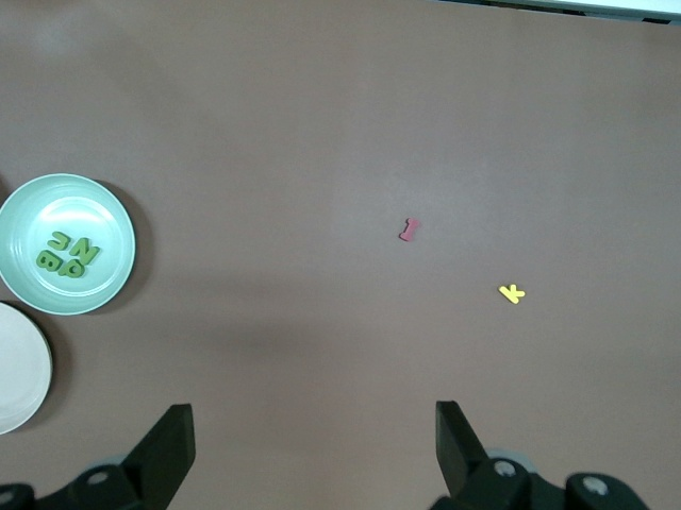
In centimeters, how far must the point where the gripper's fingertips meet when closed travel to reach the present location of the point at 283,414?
48.7

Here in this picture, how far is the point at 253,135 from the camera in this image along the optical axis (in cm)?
59.3

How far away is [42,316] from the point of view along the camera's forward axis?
1.974ft

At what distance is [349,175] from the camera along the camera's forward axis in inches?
23.47

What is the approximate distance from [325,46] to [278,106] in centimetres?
11.0

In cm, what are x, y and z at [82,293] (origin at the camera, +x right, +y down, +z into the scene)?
(-37.7, 5.4, 59.1)

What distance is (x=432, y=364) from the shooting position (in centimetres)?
60.9

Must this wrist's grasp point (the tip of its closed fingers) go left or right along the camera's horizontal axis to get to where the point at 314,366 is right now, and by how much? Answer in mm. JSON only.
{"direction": "left", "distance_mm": 31}

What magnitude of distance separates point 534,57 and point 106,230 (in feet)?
2.186

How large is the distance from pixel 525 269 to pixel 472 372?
17.1cm

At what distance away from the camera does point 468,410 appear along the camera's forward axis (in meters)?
0.612

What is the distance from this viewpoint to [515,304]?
605 mm

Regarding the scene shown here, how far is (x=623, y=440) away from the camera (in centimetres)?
61.6

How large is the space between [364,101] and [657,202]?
17.89 inches

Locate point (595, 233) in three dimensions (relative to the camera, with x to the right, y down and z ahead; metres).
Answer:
(0.372, -0.035, 0.601)

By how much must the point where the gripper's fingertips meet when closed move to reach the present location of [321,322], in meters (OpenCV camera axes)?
(-0.020, 0.037, 0.441)

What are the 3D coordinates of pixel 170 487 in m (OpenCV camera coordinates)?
(-0.054, 0.073, 0.128)

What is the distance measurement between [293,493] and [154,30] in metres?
0.711

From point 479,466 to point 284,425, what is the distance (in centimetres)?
55.4

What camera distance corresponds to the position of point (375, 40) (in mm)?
587

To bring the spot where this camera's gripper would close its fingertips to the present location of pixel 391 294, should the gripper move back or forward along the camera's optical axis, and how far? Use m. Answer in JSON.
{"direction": "forward", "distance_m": 0.440}

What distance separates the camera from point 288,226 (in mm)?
599
